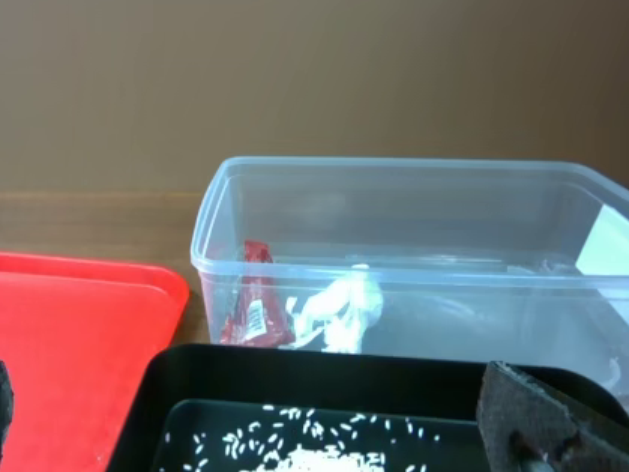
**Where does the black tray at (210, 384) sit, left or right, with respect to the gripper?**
left

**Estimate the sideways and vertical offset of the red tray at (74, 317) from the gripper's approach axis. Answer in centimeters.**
14.3 centimeters left; 18.2 centimeters down

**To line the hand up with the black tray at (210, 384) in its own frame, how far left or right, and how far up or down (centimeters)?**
2.3 centimeters left; 17.1 centimeters down

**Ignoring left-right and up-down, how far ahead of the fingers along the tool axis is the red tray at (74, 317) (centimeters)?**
25.6 centimeters

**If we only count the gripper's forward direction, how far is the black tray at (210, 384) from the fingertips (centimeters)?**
17.3 centimeters

